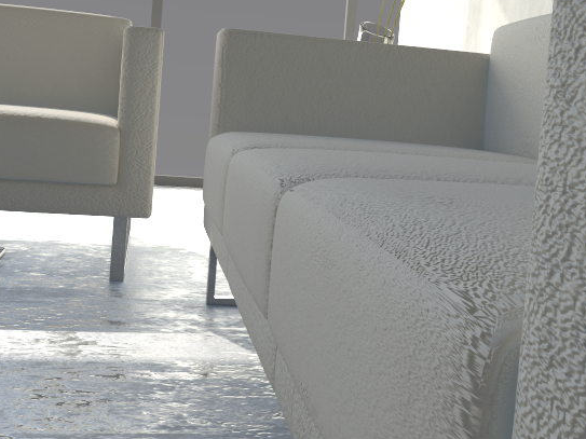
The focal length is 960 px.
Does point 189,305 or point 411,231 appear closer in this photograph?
point 411,231

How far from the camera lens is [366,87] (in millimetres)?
2060

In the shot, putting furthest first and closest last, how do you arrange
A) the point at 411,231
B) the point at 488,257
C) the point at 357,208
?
the point at 357,208 → the point at 411,231 → the point at 488,257

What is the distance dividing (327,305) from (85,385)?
94 centimetres

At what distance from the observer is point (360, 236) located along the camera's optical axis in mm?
560

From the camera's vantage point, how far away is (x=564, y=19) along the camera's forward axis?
1.01ft

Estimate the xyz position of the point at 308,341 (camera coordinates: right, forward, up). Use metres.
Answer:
(0.01, 0.65, -0.08)

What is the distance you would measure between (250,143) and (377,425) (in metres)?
1.08

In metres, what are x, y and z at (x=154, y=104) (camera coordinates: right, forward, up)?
(-0.32, 2.22, 0.27)

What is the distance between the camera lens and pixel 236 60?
201cm

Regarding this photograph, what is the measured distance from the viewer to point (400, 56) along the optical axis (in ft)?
6.77

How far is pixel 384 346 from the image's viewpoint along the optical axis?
1.52ft

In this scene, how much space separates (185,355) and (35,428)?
42 cm

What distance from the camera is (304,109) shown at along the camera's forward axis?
80.6 inches

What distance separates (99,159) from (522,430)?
1.96 metres

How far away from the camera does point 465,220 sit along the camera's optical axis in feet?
1.71

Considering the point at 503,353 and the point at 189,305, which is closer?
the point at 503,353

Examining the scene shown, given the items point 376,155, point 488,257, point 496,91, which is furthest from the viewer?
point 496,91

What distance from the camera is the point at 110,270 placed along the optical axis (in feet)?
7.44

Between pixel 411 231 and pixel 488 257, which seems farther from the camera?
pixel 411 231

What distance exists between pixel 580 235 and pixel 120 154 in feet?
6.58

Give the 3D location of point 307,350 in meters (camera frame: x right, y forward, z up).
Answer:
(0.01, 0.66, -0.09)

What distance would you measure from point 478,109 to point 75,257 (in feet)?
3.72
